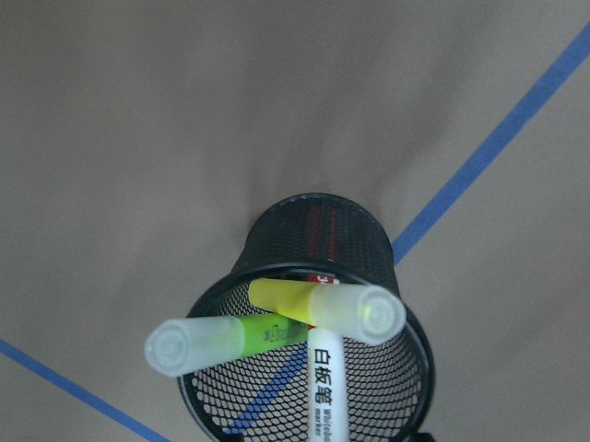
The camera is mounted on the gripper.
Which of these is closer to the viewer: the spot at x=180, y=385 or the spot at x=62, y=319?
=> Pretty sure it's the spot at x=180, y=385.
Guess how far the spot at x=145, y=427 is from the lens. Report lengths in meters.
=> The spot at x=145, y=427 sits about 0.289 m away.
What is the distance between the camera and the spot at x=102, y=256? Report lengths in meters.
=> About 0.249 m.
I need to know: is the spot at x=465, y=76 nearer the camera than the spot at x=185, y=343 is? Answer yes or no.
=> no
